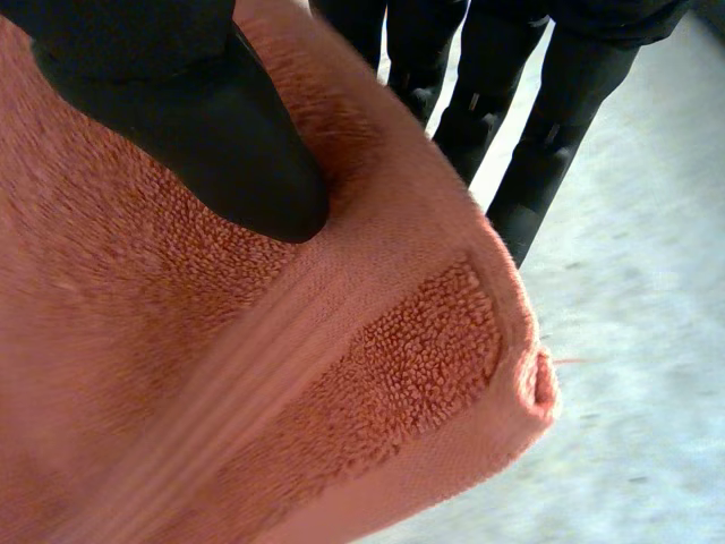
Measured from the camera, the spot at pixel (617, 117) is eighty-eight centimetres away.
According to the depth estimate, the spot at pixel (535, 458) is fifty-eight centimetres from the camera.
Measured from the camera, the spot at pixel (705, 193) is eighty-eight centimetres away.
